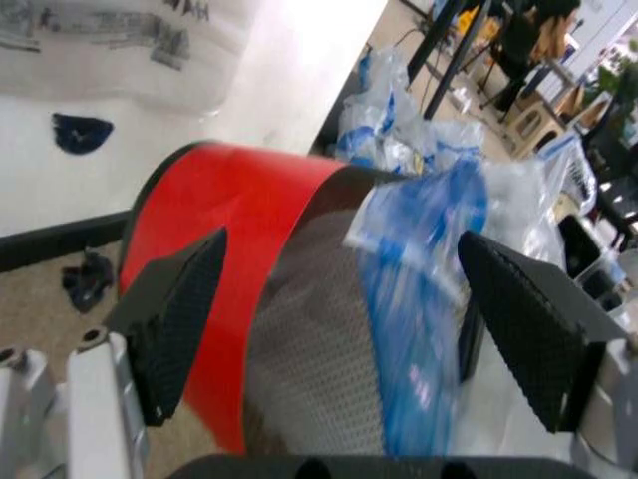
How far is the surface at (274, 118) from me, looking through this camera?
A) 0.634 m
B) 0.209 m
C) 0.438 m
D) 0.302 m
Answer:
A)
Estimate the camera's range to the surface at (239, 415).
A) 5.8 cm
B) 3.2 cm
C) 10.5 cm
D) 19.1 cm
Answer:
D)
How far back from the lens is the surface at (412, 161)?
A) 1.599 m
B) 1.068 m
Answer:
B)
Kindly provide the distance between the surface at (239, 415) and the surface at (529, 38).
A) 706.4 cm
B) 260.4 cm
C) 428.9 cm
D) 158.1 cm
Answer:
C)
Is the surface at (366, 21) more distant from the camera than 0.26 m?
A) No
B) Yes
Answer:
B)
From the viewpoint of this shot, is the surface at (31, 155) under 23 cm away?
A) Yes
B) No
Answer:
B)
